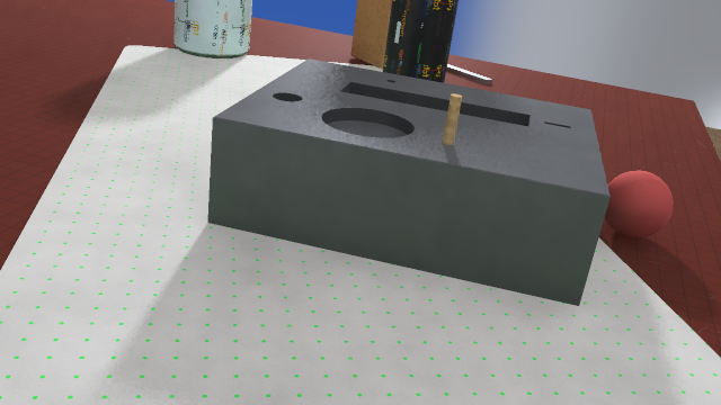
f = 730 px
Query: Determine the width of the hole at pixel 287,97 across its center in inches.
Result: 0.7 inches
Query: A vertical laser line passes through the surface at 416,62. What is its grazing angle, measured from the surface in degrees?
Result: 0°
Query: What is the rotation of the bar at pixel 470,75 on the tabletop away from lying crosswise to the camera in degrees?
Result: 48°
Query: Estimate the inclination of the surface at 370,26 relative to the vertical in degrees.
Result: 0°
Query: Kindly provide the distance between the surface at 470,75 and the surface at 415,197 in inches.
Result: 17.7 inches
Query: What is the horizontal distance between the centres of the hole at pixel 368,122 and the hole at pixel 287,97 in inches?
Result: 2.1 inches
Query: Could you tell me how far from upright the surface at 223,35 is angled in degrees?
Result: 0°
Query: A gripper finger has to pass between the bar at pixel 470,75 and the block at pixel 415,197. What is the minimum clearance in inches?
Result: 11.0 inches
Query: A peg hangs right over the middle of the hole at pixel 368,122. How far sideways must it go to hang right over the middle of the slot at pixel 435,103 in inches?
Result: 2.7 inches
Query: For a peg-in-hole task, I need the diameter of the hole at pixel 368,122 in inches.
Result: 1.9 inches
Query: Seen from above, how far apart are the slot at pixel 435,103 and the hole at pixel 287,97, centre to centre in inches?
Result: 3.5 inches
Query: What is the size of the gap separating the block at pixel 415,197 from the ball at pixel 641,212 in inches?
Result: 0.5 inches
